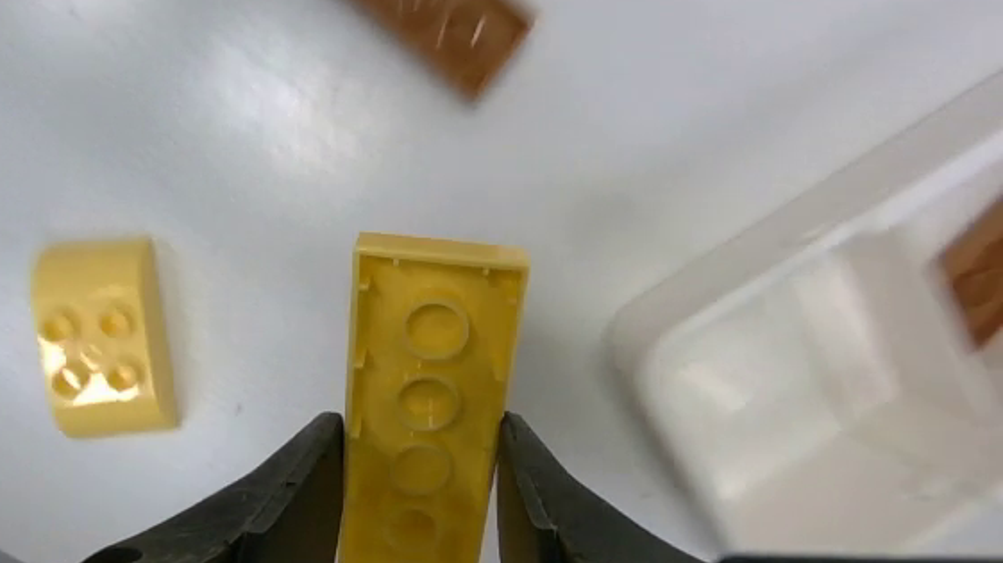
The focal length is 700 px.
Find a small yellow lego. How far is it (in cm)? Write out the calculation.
Pixel: (104, 338)
Edge pixels: (87, 241), (116, 434)
Apparent size = √((116 − 87)² + (434 − 241)²) = 195 px
Real size ≈ 5.9 cm
Distance from the camera = focal length × real size ÷ apparent size = 700 × 5.9 ÷ 195 = 21.2 cm
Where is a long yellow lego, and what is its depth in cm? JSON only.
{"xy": [422, 435], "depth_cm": 14.1}
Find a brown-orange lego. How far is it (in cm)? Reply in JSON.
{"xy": [419, 4], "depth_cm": 21.1}
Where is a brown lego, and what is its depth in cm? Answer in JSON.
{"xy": [977, 276], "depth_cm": 23.9}
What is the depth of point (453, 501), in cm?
14.6
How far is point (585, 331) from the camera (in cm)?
24.1
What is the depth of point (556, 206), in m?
0.232
